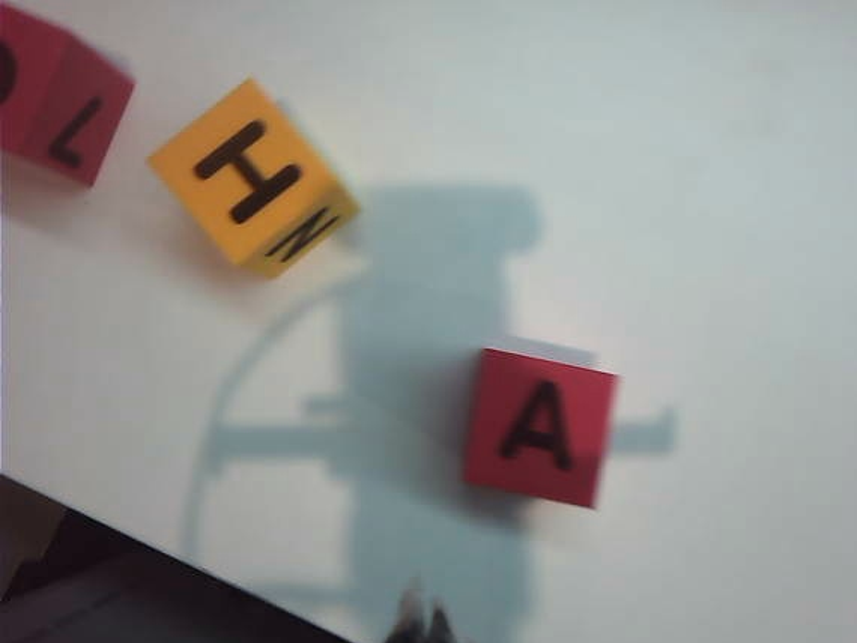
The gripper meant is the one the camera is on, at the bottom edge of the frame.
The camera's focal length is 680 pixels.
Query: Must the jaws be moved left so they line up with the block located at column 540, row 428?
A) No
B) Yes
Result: A)
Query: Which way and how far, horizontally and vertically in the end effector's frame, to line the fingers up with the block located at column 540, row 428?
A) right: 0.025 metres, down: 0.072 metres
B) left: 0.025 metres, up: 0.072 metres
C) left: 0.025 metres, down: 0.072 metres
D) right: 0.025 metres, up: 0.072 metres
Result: A)
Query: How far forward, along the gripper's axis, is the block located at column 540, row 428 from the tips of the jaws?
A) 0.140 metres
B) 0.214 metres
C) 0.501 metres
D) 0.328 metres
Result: A)
